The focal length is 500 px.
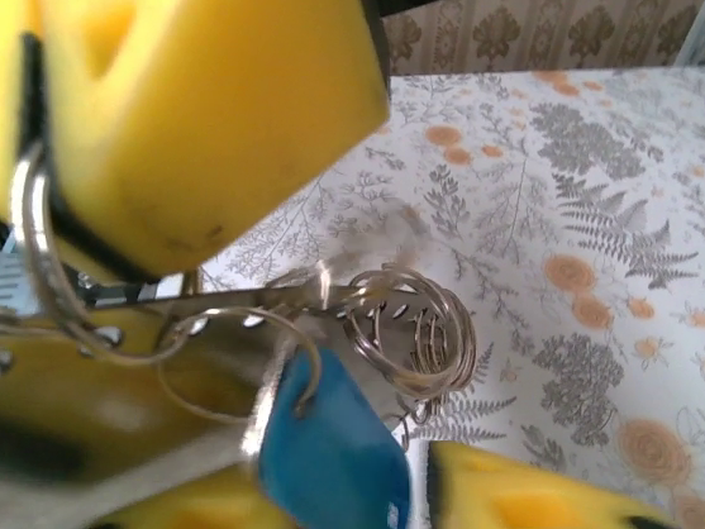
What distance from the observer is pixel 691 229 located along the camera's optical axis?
43.0 centimetres

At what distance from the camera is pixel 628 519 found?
0.060 m

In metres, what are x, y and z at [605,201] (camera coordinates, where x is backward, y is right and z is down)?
(-0.455, 0.236, -0.058)

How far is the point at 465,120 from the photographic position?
55.5cm

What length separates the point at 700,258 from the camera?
40.4 cm

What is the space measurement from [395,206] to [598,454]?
254 mm

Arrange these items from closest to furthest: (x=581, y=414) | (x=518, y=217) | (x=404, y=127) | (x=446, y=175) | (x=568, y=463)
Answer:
(x=568, y=463)
(x=581, y=414)
(x=518, y=217)
(x=446, y=175)
(x=404, y=127)

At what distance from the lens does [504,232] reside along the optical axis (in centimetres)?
42.4

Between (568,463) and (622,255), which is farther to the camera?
(622,255)

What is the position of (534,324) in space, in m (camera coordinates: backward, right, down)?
(-0.354, 0.132, 0.044)

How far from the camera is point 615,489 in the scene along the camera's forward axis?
27.1 cm

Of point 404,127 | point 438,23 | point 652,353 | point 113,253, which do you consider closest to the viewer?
point 113,253

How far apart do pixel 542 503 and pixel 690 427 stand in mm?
300

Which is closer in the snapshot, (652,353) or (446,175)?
(652,353)

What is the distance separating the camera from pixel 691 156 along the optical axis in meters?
0.512

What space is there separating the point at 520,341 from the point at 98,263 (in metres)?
0.335

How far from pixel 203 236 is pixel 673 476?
328 millimetres

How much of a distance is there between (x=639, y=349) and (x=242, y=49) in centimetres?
37.1

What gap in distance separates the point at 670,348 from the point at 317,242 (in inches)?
10.82

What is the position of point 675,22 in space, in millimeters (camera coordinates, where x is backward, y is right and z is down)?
(-708, 468, -352)

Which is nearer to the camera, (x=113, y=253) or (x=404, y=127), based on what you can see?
(x=113, y=253)

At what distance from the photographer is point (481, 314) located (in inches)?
14.17

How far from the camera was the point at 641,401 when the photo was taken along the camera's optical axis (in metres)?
0.310
